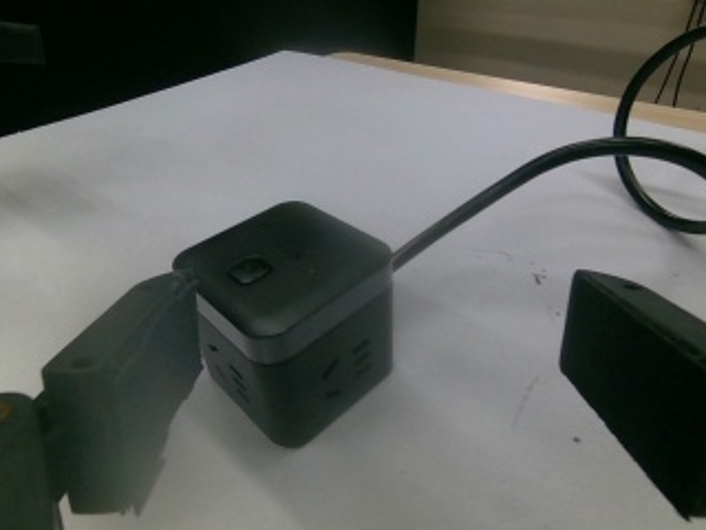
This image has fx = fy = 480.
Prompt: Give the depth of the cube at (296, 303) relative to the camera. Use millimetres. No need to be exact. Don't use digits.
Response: One hundred forty-two millimetres.

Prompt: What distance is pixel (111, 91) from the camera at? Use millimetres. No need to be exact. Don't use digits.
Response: Seven hundred fifty-one millimetres.

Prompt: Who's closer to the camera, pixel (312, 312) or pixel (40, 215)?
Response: Pixel (312, 312).

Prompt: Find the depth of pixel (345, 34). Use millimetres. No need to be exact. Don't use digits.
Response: One thousand one hundred twenty-three millimetres.

